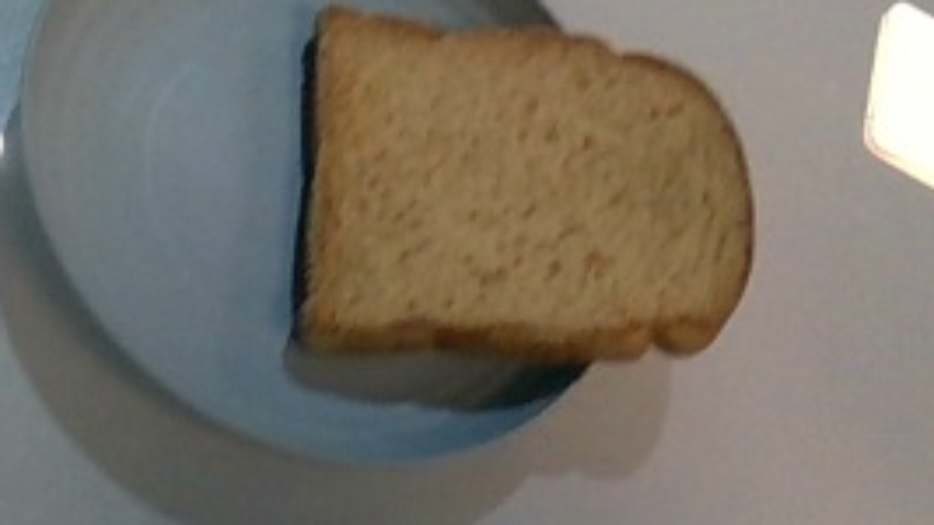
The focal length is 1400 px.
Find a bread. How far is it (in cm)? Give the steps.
Position in the image: (526, 194)
Edge pixels: (309, 177), (749, 203)
Apparent span = √((749 - 309)² + (203 - 177)²) = 441 px
Real span ≈ 13.8 cm
Depth = focal length · real span / apparent span = 1400 · 13.8 / 441 = 43.8 cm
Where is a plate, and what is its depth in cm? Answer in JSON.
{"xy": [159, 117], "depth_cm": 41.6}
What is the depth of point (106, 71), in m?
0.413
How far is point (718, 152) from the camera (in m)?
0.439
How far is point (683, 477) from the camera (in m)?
0.460
